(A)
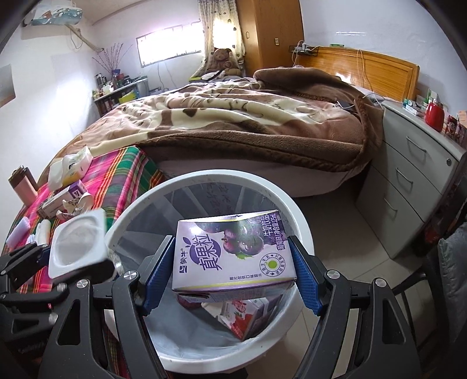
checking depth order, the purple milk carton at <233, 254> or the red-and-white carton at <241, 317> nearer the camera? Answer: The purple milk carton.
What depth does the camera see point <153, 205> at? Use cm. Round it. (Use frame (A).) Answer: 24 centimetres.
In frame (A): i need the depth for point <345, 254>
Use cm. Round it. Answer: 61 centimetres.
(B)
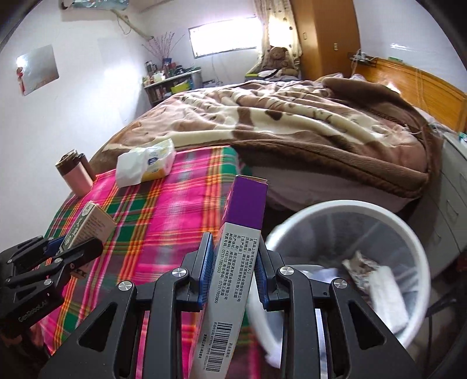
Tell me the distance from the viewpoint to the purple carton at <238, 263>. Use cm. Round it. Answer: 9 centimetres.
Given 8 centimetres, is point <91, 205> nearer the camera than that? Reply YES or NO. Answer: NO.
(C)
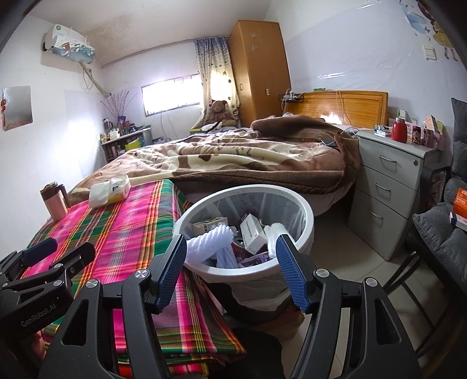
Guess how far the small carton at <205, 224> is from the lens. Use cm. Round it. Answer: 33 centimetres.
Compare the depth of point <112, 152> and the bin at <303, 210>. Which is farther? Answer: Point <112, 152>.
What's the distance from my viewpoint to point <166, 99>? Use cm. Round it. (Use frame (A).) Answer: 97 centimetres.
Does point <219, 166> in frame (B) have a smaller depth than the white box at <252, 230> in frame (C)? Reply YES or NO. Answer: NO.
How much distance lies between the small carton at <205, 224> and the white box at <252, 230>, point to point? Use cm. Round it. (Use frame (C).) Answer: 9 centimetres.
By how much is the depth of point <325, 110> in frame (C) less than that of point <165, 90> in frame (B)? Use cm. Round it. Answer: 78 centimetres.
